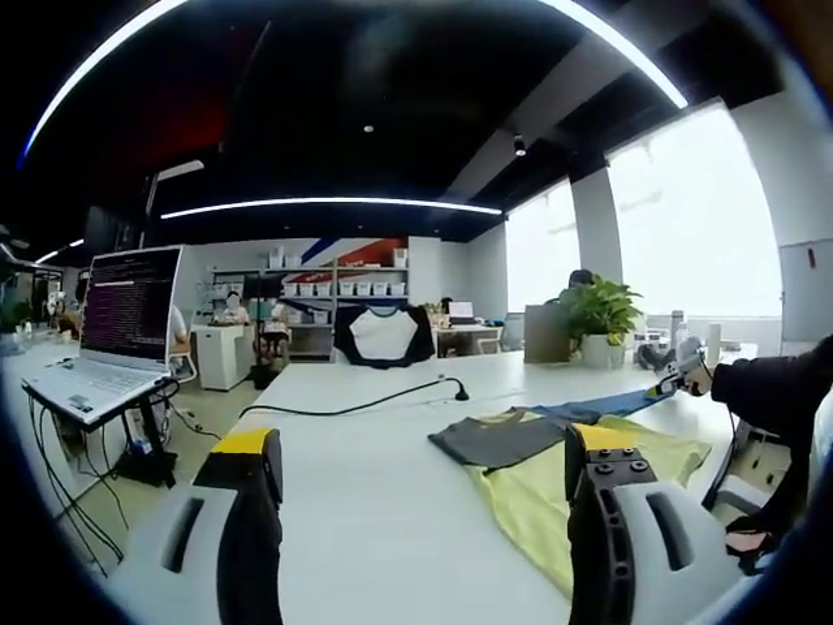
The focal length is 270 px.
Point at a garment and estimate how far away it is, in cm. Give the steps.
Location: (383, 339)
Opposite edges: (335, 337), (431, 337)
Apparent span = 431 - 335 = 96 px
Real span ≈ 46.1 cm
Distance from the camera = focal length × real span / apparent span = 270 × 46.1 / 96 = 129.7 cm
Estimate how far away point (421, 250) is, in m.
5.673
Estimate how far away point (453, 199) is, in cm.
428.2
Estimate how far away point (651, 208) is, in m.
1.848
